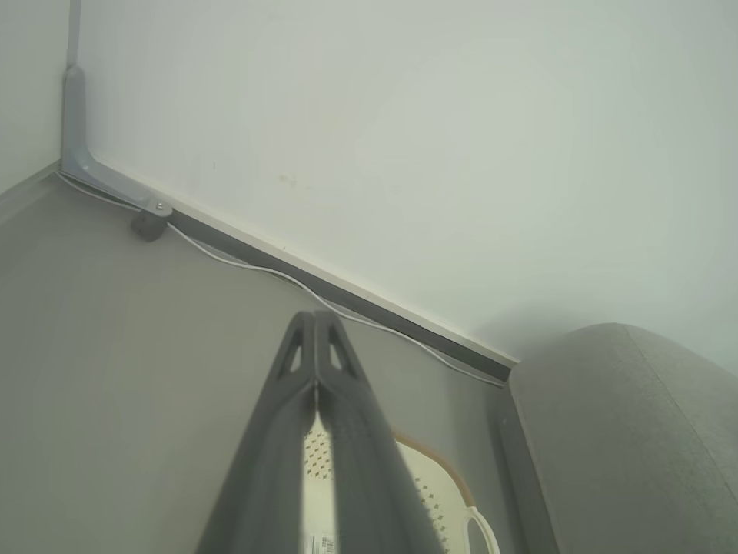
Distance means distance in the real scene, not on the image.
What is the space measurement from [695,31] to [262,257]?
759 millimetres

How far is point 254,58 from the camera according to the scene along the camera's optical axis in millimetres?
565

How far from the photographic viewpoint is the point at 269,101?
604mm

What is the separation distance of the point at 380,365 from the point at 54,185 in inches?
29.03

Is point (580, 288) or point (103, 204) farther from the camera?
point (580, 288)

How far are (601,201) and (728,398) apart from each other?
346 mm

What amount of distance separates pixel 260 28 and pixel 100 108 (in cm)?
33.2

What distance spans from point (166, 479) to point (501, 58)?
2.381ft

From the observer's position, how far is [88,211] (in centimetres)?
66.1

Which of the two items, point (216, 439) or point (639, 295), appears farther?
point (639, 295)

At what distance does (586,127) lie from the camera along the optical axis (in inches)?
24.02

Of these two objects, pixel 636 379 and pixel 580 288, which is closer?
pixel 636 379

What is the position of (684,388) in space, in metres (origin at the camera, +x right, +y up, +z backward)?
(0.442, -0.156, -0.552)

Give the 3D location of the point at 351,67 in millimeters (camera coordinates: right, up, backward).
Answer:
(-25, 314, -570)

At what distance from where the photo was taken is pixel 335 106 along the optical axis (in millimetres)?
606

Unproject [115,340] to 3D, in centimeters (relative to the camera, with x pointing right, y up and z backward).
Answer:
(-38.0, -9.5, -51.8)

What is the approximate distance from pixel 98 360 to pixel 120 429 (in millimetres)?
112

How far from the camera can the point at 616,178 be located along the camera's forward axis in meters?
0.66

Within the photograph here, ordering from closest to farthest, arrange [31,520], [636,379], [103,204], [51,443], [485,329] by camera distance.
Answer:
[31,520] < [51,443] < [636,379] < [103,204] < [485,329]

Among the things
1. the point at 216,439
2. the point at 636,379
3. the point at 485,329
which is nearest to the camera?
the point at 216,439

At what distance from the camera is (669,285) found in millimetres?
780

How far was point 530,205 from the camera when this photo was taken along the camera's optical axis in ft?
2.28

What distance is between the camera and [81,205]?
26.15 inches
